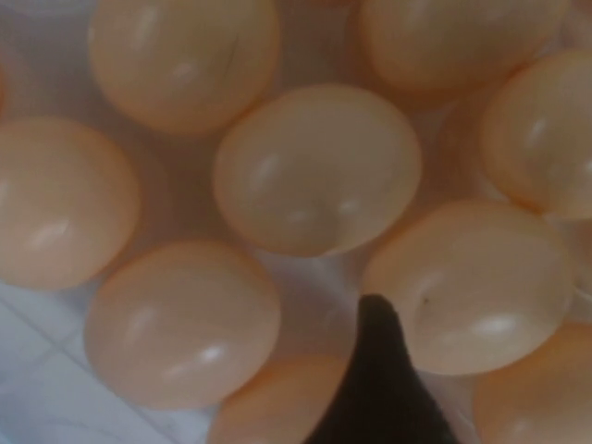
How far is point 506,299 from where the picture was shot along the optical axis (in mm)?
135

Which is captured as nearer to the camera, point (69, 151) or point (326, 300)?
point (69, 151)

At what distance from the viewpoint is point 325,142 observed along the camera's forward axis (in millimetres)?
138

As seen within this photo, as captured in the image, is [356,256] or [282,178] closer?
[282,178]

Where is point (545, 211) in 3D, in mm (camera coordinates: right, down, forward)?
(65, -4, 142)

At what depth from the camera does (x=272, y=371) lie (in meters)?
0.149

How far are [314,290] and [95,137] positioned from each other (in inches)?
2.95

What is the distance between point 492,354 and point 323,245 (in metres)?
0.050

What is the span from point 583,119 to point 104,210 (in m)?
0.120

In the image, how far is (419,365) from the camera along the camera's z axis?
143mm

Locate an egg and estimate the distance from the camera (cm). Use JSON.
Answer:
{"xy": [474, 286], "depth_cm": 13.5}

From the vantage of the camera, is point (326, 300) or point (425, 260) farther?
point (326, 300)

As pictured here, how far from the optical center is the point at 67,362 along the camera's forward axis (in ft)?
0.585

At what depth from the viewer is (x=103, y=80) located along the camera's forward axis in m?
0.143

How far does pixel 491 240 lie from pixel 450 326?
23 millimetres

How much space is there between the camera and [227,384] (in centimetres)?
14.2

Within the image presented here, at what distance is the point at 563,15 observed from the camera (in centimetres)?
14.1

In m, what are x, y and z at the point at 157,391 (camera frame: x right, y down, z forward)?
(-0.032, 0.040, 0.137)
